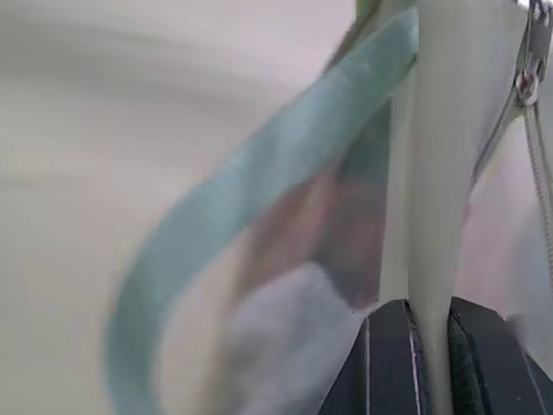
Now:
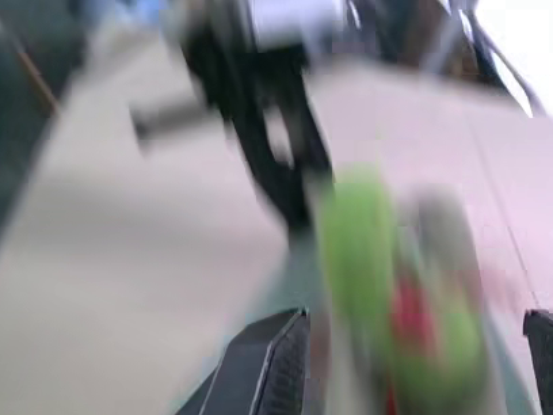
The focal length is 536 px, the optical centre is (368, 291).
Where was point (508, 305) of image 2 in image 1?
hidden
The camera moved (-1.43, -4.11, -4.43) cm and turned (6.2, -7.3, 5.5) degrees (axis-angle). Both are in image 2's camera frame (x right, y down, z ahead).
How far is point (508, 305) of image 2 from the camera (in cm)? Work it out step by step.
In image 1: hidden, so can't triangulate
Depth ≈ 44.2 cm
